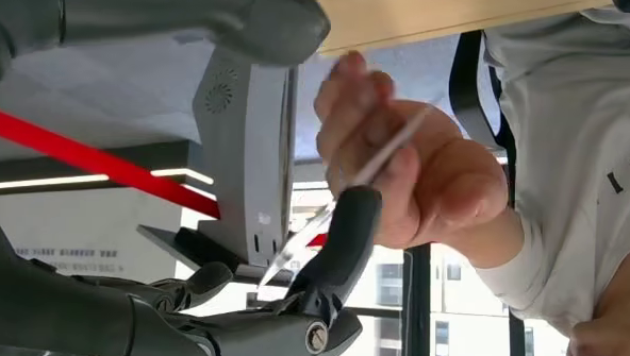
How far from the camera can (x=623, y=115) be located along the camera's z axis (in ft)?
2.238

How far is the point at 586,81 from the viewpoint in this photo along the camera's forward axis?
2.371 ft

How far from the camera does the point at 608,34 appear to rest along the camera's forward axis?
2.333 ft

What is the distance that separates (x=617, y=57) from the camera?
0.713m

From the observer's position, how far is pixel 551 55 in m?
0.770

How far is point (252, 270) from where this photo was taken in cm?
120.0

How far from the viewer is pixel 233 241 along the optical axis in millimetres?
1221

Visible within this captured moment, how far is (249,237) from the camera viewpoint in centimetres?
121.8
